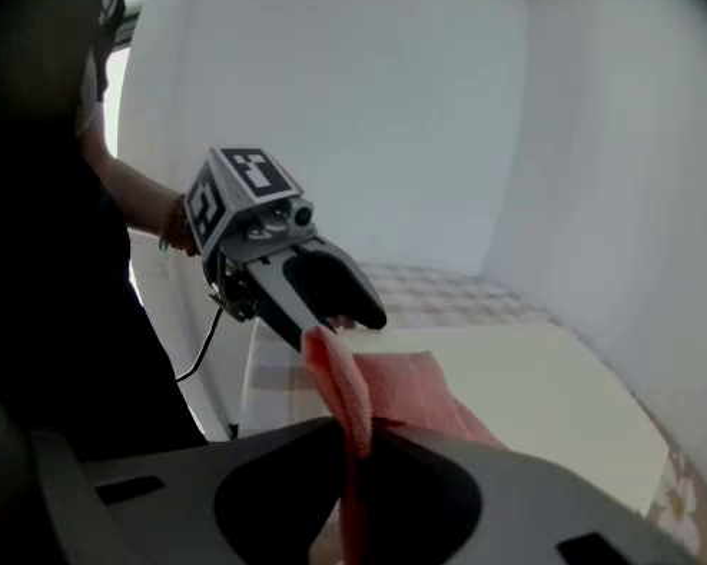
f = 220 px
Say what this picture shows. A gripper holds a pink cloth over a table while a person at the left uses a second gripper with black-and-white markers.
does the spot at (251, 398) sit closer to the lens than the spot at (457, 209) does Yes.
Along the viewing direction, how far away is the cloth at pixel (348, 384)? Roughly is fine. Looks like 10 centimetres.
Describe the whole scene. Two gripper devices are at work over a table with a checked covering and a flat cream sheet on it, and a pink cloth is held in the nearer one. A person in dark clothing stands on the left, with an arm reaching to the other gripper, which carries black-and-white square markers. Plain pale walls fill the background.
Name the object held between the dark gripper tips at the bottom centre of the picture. It is a piece of pink cloth.
